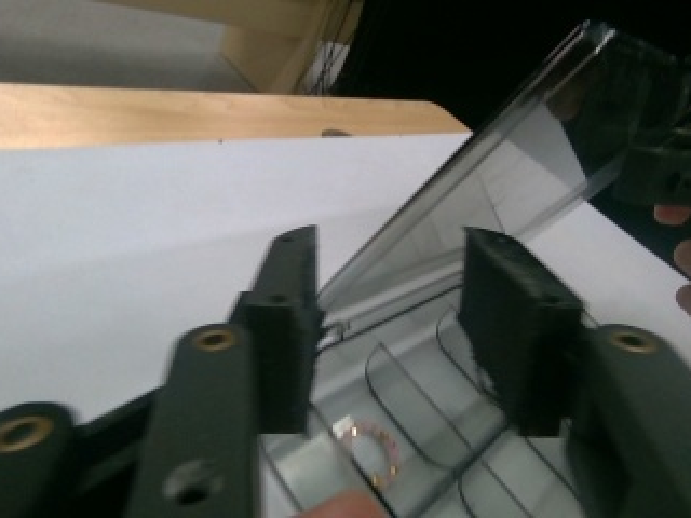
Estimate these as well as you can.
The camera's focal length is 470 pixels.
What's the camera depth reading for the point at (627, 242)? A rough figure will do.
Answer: 49 centimeters
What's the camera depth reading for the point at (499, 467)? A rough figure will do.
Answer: 21 centimeters
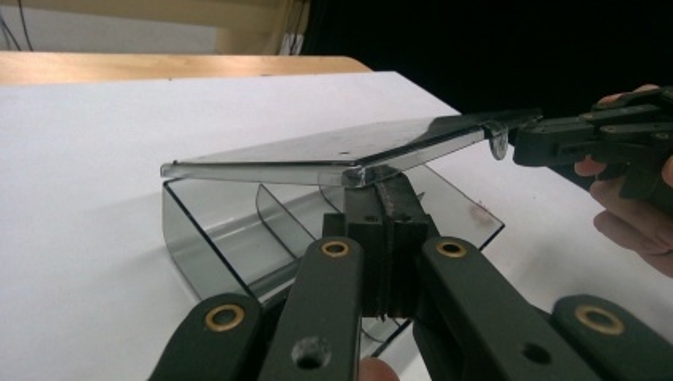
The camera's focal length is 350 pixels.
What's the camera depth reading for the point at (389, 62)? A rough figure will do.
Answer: 119 centimeters
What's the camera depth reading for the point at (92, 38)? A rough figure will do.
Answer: 125 centimeters
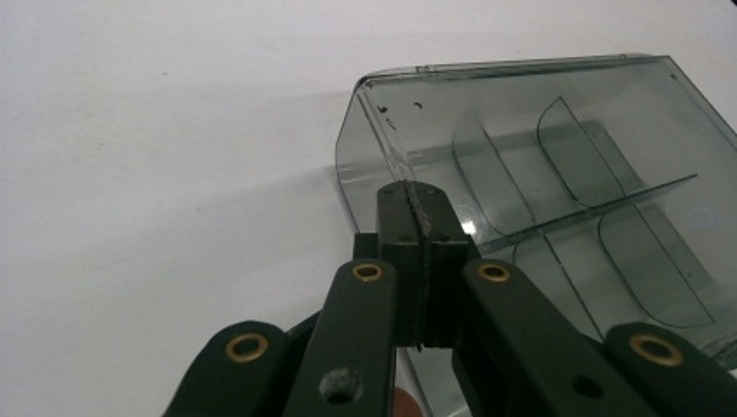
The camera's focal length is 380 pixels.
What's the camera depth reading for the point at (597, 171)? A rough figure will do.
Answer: 20 centimeters
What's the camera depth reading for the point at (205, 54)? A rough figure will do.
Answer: 17 centimeters
